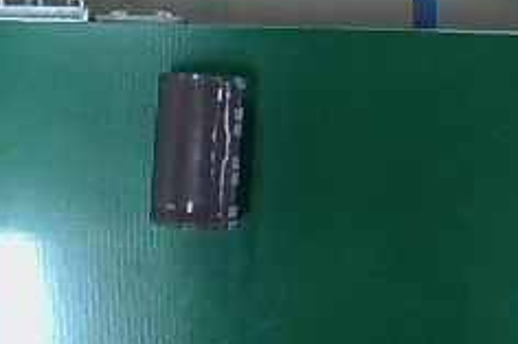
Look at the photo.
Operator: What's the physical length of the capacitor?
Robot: ~0.054 metres
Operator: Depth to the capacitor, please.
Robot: ~0.350 metres
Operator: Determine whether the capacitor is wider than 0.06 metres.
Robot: No
